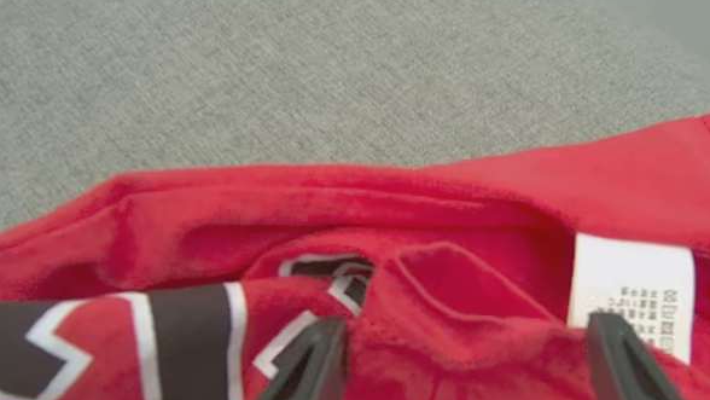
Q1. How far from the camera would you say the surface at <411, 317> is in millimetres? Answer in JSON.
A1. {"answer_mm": 104}

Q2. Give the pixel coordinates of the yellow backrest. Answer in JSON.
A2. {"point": null}

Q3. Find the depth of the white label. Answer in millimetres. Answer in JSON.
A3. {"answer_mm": 112}

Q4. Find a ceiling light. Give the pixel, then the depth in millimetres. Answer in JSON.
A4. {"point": null, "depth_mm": null}

